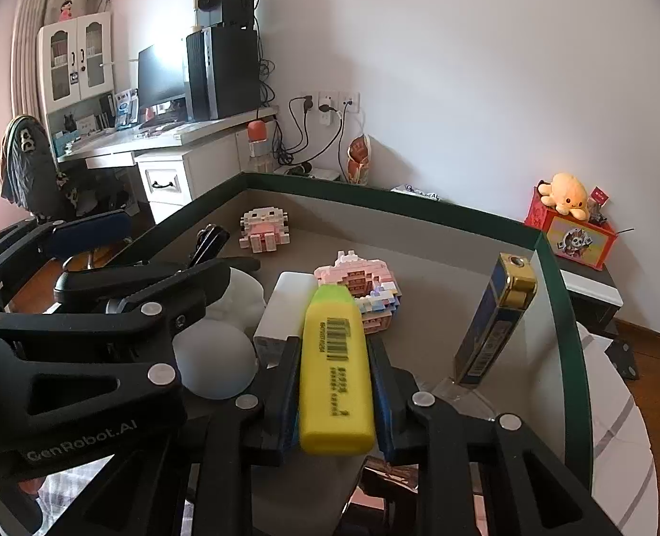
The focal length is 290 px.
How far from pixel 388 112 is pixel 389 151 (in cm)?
16.2

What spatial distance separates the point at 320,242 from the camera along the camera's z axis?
0.262m

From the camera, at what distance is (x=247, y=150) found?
1.014 m

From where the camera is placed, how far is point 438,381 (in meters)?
0.152

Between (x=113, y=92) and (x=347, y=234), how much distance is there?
237.7 centimetres

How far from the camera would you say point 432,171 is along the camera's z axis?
3.459 feet

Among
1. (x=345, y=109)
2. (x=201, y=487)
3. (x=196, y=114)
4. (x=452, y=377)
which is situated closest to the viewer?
(x=201, y=487)

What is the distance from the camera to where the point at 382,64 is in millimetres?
886

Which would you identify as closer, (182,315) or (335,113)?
(182,315)

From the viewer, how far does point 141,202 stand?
188.0 cm

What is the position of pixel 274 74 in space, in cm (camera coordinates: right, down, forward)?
(-23.9, -83.5, 105.5)

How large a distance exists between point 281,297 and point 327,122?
1.118 m

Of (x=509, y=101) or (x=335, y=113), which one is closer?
(x=509, y=101)

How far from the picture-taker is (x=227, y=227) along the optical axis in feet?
0.867

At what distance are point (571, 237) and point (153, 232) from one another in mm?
1093

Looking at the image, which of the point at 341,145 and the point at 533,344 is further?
the point at 341,145

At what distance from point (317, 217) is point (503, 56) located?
101.5 centimetres

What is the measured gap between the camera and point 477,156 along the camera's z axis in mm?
942

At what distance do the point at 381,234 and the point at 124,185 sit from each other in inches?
75.01

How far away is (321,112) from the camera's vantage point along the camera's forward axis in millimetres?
1073

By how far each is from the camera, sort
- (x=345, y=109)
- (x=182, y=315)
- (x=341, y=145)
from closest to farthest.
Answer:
(x=182, y=315), (x=345, y=109), (x=341, y=145)

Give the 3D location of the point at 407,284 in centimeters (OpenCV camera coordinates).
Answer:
(5.9, 1.3, 22.0)

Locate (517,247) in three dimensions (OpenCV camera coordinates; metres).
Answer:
(0.151, -0.018, 0.202)
